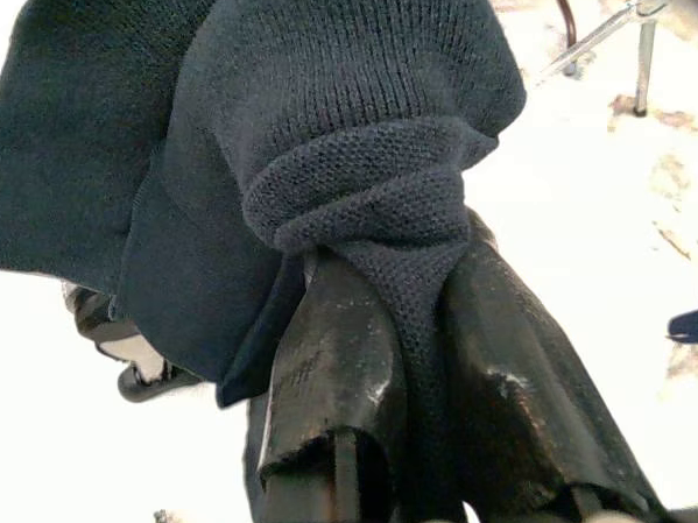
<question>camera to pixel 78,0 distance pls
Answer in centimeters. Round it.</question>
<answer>10 centimeters.</answer>
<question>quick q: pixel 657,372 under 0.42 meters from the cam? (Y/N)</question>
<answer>N.</answer>
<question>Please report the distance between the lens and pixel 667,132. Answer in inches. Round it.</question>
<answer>44 inches.</answer>
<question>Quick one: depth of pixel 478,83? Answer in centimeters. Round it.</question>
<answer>8 centimeters.</answer>
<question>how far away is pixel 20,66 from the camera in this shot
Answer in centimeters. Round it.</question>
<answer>11 centimeters.</answer>
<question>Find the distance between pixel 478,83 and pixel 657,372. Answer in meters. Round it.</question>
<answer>0.97 meters.</answer>
